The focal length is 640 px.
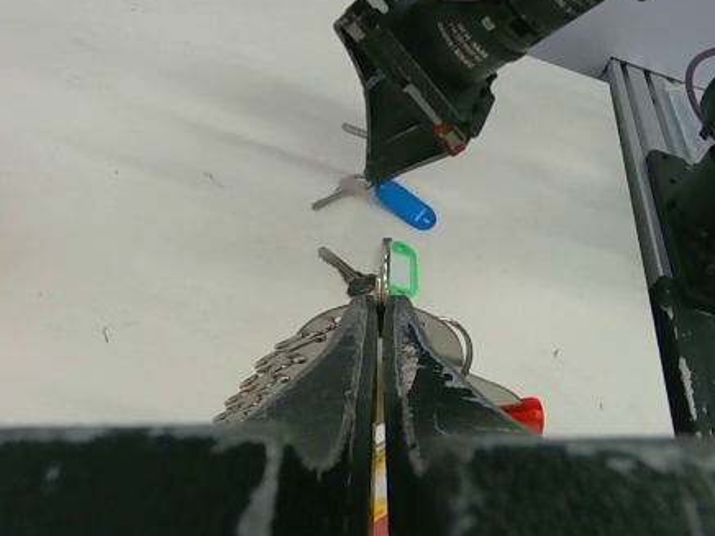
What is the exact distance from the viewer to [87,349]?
0.312 m

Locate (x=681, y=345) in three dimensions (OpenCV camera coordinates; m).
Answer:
(0.210, 0.050, 0.406)

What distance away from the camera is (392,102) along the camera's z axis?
375 mm

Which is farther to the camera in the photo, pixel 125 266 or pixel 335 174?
pixel 335 174

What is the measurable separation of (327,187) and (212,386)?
0.175 meters

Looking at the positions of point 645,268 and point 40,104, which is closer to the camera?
point 40,104

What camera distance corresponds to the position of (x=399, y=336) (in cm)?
11.2

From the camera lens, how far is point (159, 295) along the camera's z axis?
1.130 feet

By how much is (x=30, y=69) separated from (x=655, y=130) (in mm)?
557

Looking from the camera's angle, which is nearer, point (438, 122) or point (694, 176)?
point (438, 122)

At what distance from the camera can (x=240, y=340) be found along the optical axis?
0.336 metres

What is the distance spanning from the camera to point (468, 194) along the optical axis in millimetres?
474

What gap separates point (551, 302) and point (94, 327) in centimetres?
27.0

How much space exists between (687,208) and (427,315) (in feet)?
0.837

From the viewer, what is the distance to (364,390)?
91mm

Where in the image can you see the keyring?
(458, 338)

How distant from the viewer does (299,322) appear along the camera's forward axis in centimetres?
35.2

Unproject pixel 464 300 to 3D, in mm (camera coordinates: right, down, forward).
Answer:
(66, 20, 393)
